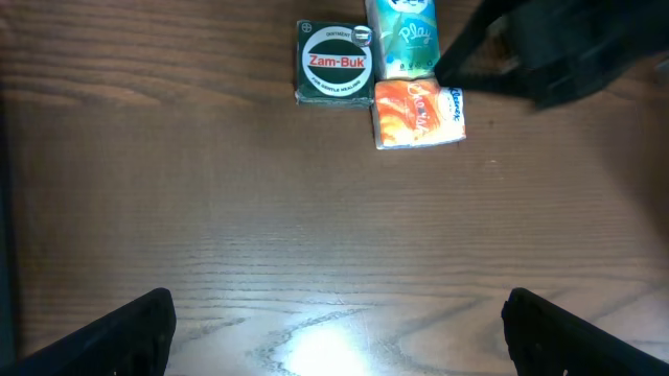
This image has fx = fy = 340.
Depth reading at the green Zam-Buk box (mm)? About 270 millimeters.
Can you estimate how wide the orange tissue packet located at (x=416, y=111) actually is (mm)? About 73 millimeters.
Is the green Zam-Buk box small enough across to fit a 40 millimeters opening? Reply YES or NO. NO.
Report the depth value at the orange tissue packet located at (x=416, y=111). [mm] About 273 millimeters.
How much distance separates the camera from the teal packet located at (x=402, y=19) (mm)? About 267 millimeters.
